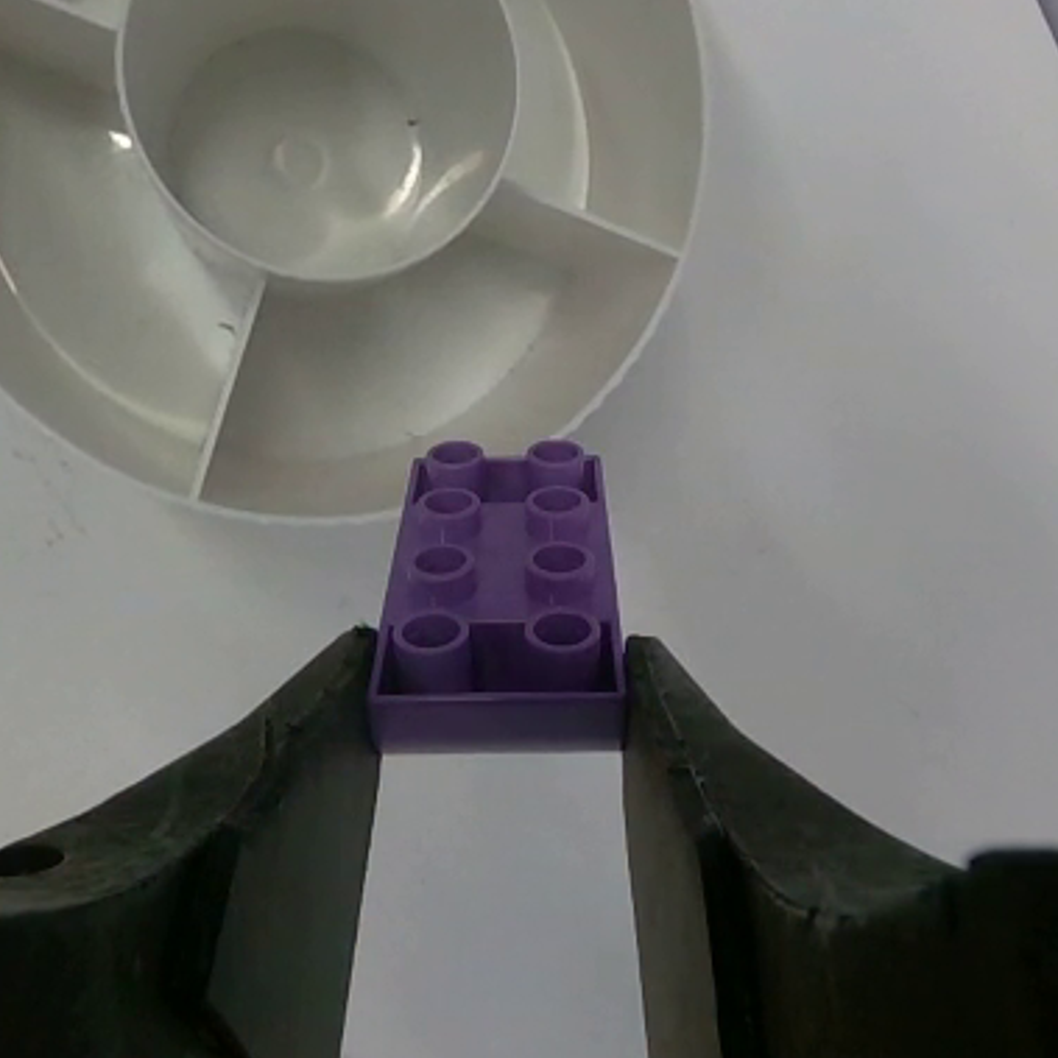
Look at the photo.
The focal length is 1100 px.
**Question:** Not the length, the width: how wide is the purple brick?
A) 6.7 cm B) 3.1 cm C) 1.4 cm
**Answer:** B) 3.1 cm

